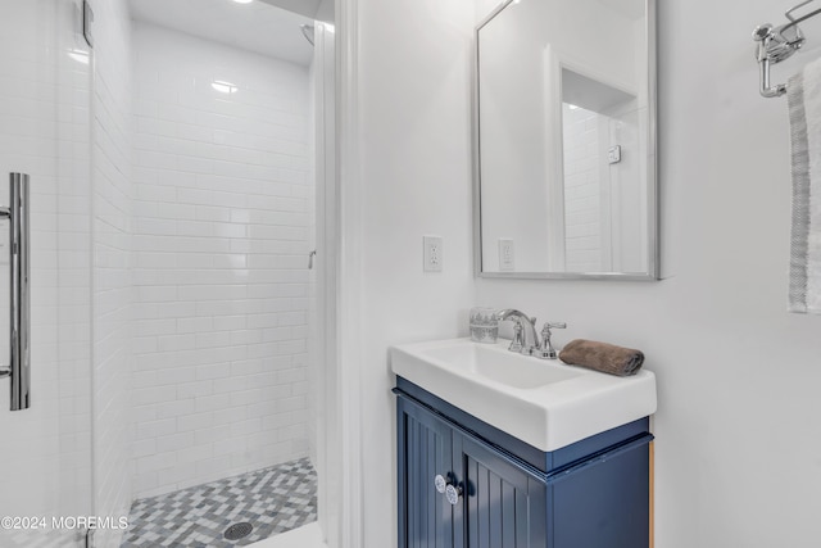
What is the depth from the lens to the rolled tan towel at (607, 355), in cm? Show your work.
Edge pixels: (562, 348), (642, 366)
Real size parallel to the image plane ≈ 19.5 cm
Size in pixels = sqrt((642 - 562)^2 + (366 - 348)^2) = 82 px
Focal length ≈ 360 px
Depth = focal length * real size / size in pixels = 360 * 19.5 / 82 = 85.6 cm
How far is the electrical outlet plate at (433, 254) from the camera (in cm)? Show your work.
Edge pixels: (432, 236), (432, 272)
Real size parallel to the image plane ≈ 13.1 cm
Size in pixels = 272 - 236 = 36 px
Depth = focal length * real size / size in pixels = 360 * 13.1 / 36 = 131.0 cm
